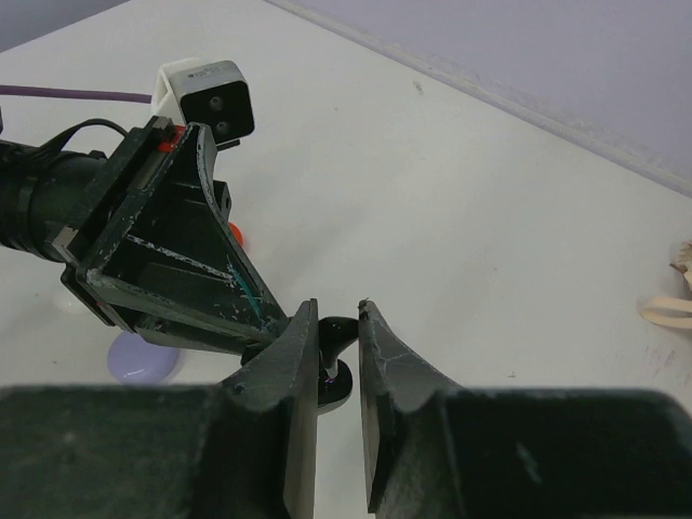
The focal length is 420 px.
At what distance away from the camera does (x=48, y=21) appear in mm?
598

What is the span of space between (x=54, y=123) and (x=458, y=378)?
0.505m

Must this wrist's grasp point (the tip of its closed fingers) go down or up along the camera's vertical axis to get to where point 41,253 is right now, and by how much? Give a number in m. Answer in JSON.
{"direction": "up", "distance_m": 0.020}

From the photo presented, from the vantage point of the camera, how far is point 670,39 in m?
0.417

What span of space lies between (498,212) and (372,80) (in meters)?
0.260

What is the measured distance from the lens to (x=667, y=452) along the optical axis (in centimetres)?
3.2

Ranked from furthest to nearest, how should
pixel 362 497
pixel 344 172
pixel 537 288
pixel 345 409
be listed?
pixel 344 172, pixel 537 288, pixel 345 409, pixel 362 497

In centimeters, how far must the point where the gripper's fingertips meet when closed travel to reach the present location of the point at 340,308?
22.4

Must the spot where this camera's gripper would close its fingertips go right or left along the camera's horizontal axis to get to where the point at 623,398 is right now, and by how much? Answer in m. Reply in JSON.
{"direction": "right", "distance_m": 0.025}

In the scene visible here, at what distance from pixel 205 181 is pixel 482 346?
0.890ft

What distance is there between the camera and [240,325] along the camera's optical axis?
0.175 meters

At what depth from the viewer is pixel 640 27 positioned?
425 mm

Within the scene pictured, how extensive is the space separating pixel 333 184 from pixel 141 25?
0.404 metres

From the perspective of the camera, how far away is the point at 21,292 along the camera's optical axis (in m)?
0.353

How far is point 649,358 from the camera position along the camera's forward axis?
371 millimetres

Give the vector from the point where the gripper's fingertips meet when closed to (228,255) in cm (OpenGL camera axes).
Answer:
(-5.1, 1.9, -4.1)

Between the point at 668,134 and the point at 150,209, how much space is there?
549 millimetres

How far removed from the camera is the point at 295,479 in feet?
0.217

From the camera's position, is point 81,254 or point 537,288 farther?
point 537,288

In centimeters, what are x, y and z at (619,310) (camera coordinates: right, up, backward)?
(25.9, -4.7, -39.6)

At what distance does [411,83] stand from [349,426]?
17.95 inches

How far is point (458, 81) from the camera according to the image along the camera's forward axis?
57.3cm

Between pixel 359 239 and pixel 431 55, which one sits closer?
pixel 359 239

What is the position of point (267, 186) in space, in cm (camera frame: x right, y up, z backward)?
(-8.3, 7.9, -44.5)

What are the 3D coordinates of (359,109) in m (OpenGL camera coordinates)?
(0.017, 0.191, -0.532)

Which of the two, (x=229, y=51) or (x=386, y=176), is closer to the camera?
(x=386, y=176)

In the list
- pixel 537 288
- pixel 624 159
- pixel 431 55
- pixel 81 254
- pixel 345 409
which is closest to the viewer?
pixel 81 254
